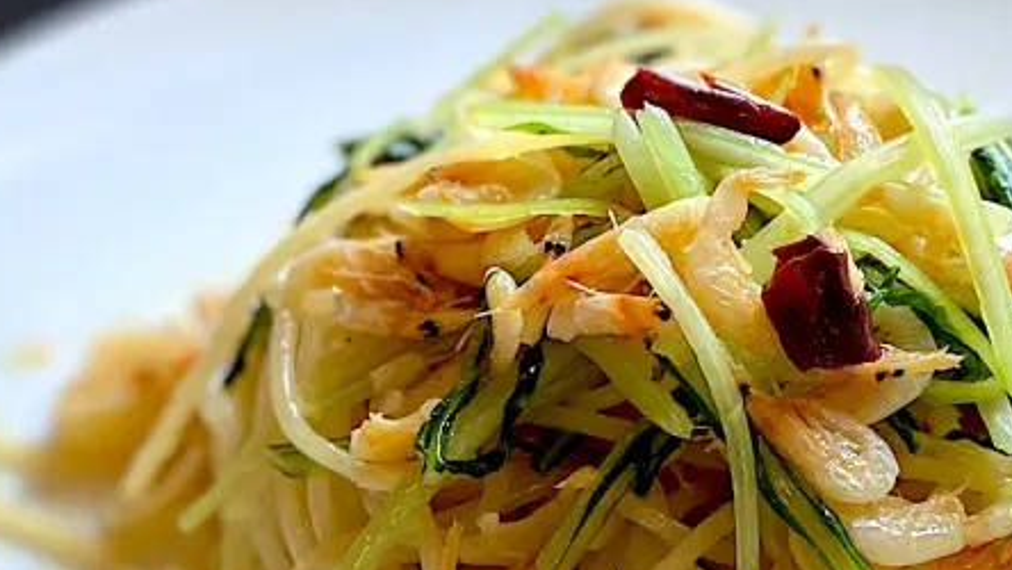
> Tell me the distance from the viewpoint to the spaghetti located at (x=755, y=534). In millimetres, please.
427 mm.
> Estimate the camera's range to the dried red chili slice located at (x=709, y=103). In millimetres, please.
447 mm.
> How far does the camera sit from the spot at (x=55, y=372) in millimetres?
498 mm.
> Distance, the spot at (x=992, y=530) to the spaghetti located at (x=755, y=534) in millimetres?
26 mm.
